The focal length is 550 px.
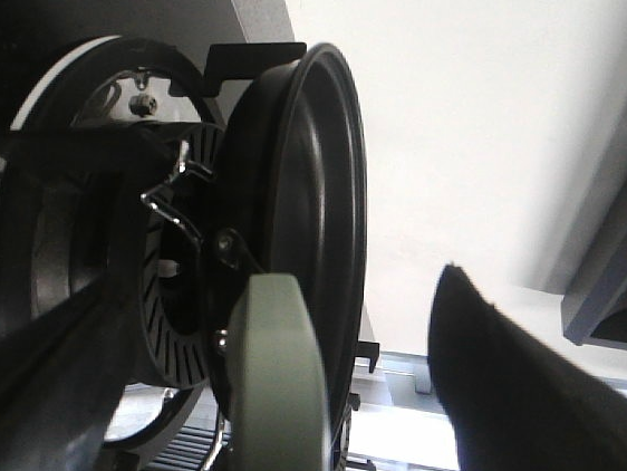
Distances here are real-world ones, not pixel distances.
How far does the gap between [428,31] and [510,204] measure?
0.261 metres

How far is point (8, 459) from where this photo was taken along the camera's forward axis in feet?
0.225

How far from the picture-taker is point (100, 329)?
0.095 m

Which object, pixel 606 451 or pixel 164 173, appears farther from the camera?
pixel 164 173

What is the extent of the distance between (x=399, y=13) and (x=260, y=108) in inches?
10.96

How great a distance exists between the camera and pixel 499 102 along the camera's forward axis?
0.474 meters

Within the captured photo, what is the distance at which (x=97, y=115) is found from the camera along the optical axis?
0.199 metres

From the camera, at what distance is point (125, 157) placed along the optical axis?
14.3cm

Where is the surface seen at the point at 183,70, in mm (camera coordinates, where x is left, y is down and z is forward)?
(61, -78, 255)

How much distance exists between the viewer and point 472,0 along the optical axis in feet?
1.275

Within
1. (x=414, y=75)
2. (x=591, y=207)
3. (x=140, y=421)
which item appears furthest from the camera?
(x=591, y=207)

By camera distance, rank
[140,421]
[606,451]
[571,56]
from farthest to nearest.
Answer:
[571,56] → [140,421] → [606,451]

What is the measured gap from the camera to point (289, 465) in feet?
0.261

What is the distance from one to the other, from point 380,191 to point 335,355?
0.367 meters

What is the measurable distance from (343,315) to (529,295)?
58.0 cm

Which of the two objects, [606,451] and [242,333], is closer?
[606,451]

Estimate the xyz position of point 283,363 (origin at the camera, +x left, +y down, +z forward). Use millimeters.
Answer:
(5, 20, 86)

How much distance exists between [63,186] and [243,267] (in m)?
0.066

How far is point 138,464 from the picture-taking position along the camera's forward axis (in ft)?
0.771

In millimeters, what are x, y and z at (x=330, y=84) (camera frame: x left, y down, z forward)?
(-7, -63, 228)

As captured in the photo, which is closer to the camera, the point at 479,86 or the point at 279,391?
the point at 279,391

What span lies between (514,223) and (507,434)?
59.2 cm

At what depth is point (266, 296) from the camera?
0.102 metres
